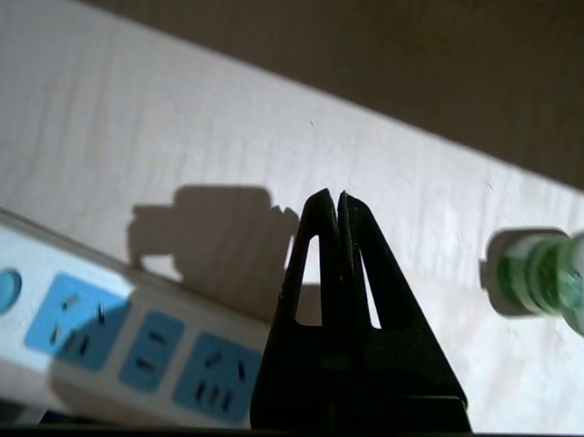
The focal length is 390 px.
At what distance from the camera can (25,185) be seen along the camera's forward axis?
19.8 centimetres

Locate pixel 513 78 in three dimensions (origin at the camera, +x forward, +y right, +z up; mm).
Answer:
(225, 128, 82)

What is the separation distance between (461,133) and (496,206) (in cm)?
4.7

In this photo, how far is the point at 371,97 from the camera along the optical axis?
21.7 centimetres

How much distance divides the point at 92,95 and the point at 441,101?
18.9 centimetres

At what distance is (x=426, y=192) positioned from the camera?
217 mm

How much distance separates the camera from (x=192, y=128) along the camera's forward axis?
207 mm

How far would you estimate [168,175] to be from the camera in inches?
8.04

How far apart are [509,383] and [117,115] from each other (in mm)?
259

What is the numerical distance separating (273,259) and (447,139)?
119 millimetres

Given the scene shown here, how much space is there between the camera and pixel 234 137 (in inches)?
8.20

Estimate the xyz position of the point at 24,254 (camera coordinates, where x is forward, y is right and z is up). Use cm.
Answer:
(17.1, -11.5, -1.5)

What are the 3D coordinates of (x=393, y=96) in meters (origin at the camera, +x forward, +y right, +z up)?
(0.218, 0.056, 0.068)

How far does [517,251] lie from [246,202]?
0.501ft

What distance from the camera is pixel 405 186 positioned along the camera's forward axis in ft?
0.707

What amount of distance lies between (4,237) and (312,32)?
179 millimetres

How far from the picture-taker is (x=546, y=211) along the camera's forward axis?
225 mm

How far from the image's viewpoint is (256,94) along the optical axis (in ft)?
0.691
